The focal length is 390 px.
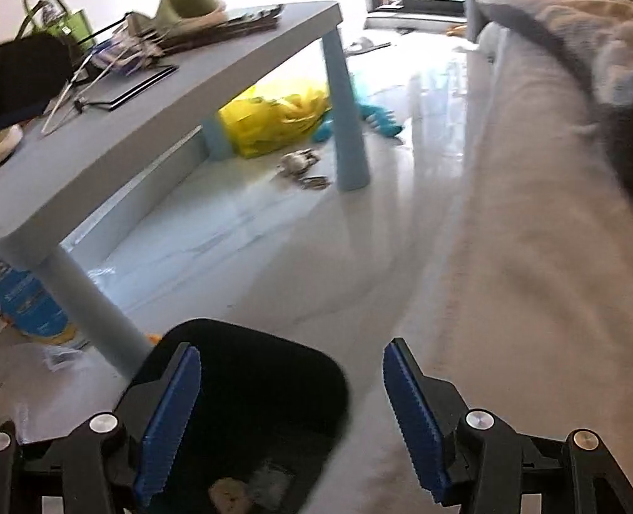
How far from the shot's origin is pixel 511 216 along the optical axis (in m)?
0.22

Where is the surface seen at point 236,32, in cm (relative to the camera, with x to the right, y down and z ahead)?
(-12.7, -36.9, 54.4)

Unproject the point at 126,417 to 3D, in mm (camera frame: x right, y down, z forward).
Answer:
(-43, 37, 75)

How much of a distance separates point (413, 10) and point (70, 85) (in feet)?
6.58

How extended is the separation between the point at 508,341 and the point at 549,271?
0.166ft

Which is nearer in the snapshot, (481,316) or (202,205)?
(481,316)

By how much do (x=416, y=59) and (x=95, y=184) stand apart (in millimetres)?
1543

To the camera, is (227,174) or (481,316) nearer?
(481,316)

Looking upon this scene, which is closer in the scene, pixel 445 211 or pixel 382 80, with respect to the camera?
pixel 445 211

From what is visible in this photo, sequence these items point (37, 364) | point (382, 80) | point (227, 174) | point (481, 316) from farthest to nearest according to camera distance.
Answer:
point (382, 80) → point (227, 174) → point (37, 364) → point (481, 316)

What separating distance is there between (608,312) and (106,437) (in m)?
0.21

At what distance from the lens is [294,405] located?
19.41 inches

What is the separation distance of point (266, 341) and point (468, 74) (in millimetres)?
1409

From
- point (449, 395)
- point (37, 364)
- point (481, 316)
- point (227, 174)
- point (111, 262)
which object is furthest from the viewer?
point (227, 174)

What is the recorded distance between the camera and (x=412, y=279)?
0.73m

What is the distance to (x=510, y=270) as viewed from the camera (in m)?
0.19

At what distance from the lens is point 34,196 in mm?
313

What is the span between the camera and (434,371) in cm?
16.8

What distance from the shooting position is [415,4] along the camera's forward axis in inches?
71.60

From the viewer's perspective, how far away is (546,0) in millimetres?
396

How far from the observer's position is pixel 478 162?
28.9cm

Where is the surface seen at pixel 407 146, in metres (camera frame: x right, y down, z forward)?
(0.260, -0.311, 1.035)

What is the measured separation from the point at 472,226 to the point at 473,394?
0.393ft
